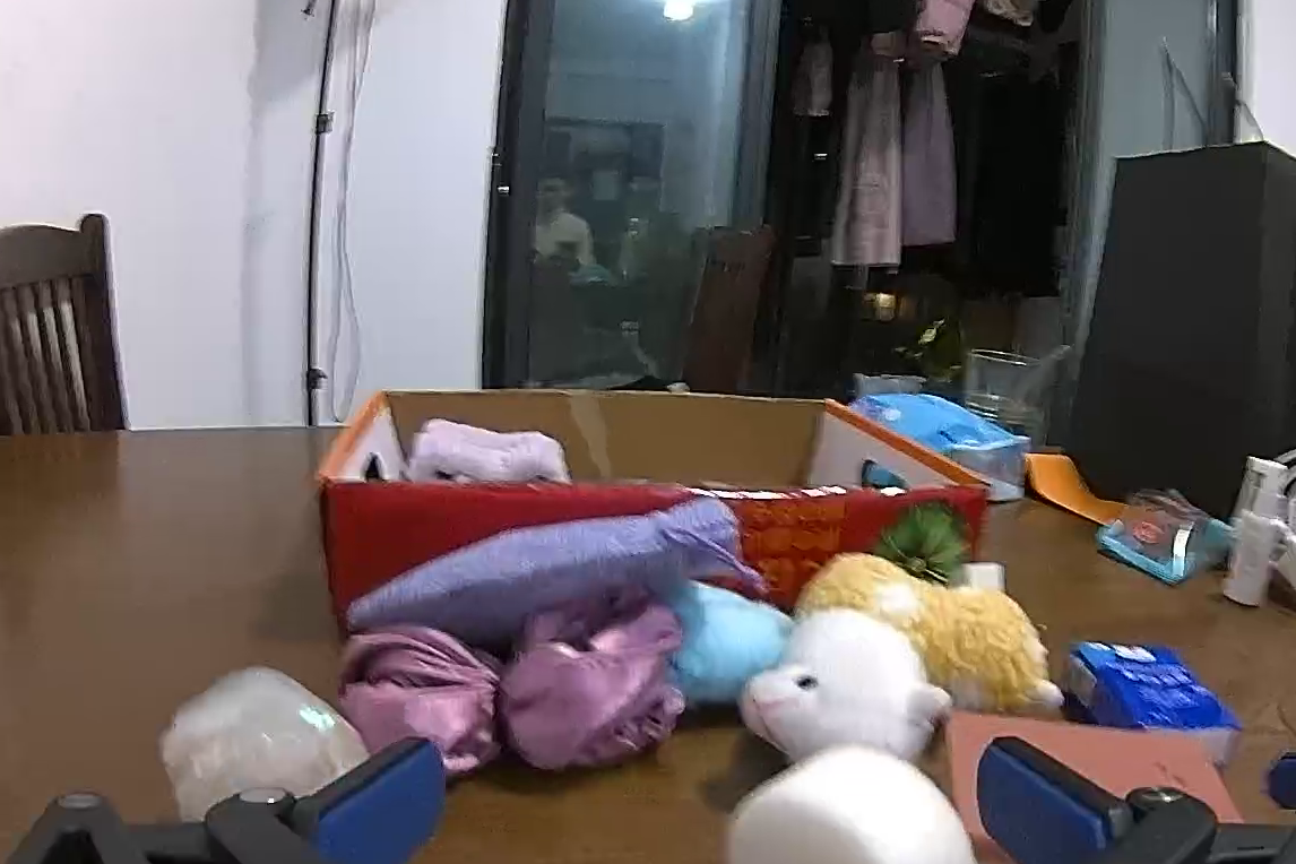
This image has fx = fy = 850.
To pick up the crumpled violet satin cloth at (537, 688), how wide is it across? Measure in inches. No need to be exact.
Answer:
The crumpled violet satin cloth at (537, 688) is roughly 2 in across.
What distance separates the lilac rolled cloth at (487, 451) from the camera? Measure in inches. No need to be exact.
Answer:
The lilac rolled cloth at (487, 451) is at a depth of 21 in.
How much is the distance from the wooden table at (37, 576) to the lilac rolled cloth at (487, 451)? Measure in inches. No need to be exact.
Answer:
The actual distance between the wooden table at (37, 576) and the lilac rolled cloth at (487, 451) is close to 12 in.
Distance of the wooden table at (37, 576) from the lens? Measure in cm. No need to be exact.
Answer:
The estimated depth of the wooden table at (37, 576) from the camera is 37 cm.
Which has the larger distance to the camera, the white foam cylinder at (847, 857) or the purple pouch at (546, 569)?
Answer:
Seen from the camera, of the white foam cylinder at (847, 857) and the purple pouch at (546, 569) the further one is the purple pouch.
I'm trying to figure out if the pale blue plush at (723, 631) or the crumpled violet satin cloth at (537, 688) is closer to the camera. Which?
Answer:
Comparing the pale blue plush at (723, 631) and the crumpled violet satin cloth at (537, 688), the smaller distance from the camera belongs to the crumpled violet satin cloth.
